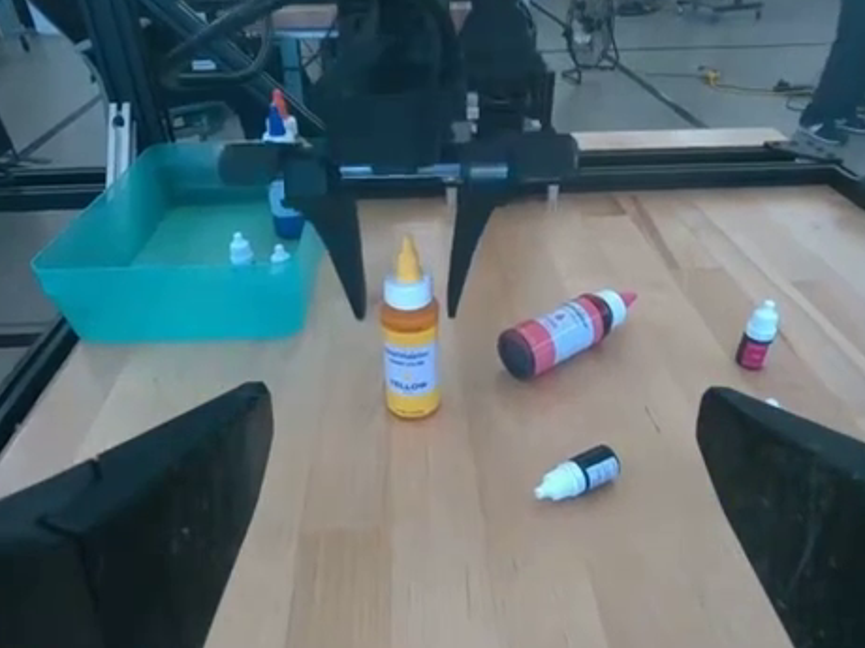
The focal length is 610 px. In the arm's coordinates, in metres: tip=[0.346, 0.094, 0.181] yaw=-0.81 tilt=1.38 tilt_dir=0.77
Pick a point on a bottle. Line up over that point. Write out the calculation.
Bottle: at (410, 305)
Where the gripper would land: below the picture
Offset right in the picture ≈ -0.026 m
Offset up in the picture ≈ 0.204 m
Picture right, in the arm's axes = (cos(yaw), sin(yaw)) = (cos(-0.81), sin(-0.81)) = (0.689, -0.724)
Picture up, in the arm's axes = (-sin(yaw), cos(yaw)) = (0.724, 0.689)
Move = offset right × picture right + offset up × picture up = -0.026 × (0.689, -0.724) + 0.204 × (0.724, 0.689) = (0.130, 0.159) m
New position = tip + move = (0.346, 0.094) + (0.130, 0.159) = (0.476, 0.253) m
Distance to move = √(0.130² + 0.159²) = 0.205 m
Lined up before the move (within 0.02 m)? 0.205 ≥ 0.02, so no
